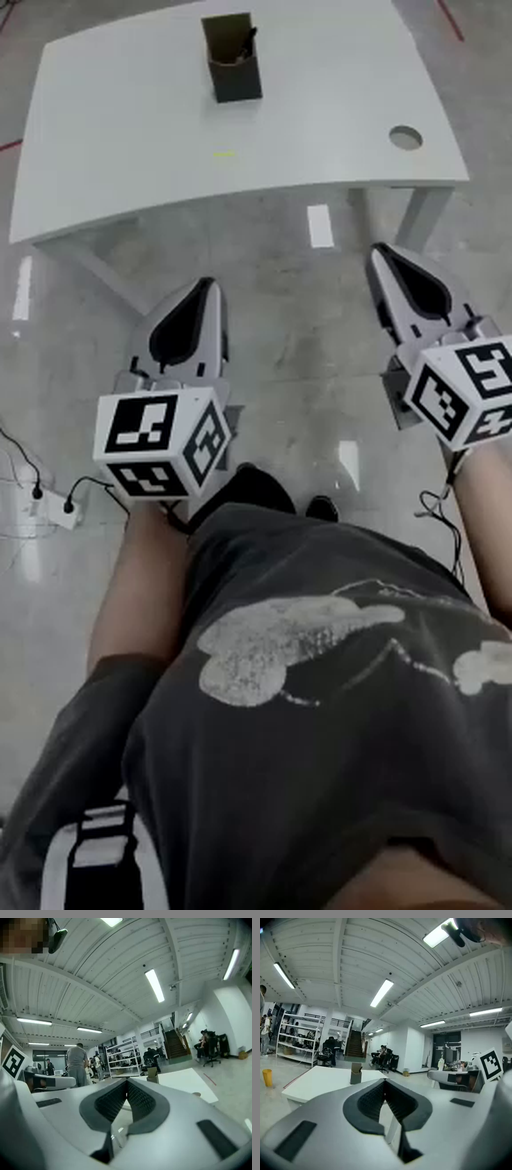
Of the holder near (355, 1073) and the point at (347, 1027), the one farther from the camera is the point at (347, 1027).
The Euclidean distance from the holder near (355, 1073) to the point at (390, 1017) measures 3.62 m.
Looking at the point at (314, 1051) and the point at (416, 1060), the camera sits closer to the point at (314, 1051).
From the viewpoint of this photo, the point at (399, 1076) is 3.07 m away.
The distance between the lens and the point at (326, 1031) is 2.58 m.
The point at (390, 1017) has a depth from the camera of 3.74 m.
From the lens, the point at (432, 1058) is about 4.52 m away.
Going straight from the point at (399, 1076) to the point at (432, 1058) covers 2.95 m.
